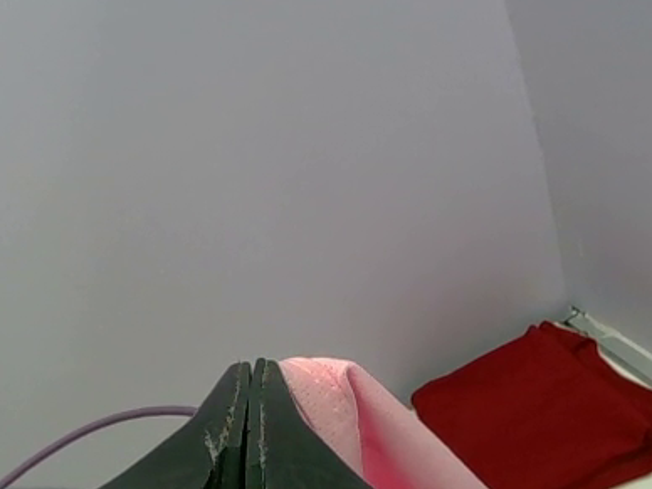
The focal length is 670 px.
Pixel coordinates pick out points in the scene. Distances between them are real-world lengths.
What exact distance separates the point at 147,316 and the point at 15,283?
0.464 ft

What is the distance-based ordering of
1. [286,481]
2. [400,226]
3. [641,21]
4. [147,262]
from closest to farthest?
[286,481], [641,21], [147,262], [400,226]

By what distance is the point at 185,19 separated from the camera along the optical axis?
0.63m

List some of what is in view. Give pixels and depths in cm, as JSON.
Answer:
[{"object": "light pink t-shirt", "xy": [367, 427], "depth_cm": 16.2}]

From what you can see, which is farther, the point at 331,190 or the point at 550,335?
the point at 550,335

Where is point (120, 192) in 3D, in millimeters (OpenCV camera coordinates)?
(-207, -52, 661)

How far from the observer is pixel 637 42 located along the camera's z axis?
24.65 inches

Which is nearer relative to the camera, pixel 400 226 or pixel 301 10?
pixel 301 10

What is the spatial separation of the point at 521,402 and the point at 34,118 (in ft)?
2.03

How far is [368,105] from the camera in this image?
0.74m

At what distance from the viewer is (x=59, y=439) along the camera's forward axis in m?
0.73

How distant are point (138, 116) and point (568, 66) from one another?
44.7cm

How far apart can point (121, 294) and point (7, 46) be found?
26.7 cm

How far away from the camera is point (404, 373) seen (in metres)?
0.89

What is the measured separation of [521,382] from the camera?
2.701 ft

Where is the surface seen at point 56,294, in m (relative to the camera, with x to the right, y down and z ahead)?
(-0.280, 0.052, 0.670)

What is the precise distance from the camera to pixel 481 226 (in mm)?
855

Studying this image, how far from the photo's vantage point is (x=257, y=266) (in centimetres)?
75.2
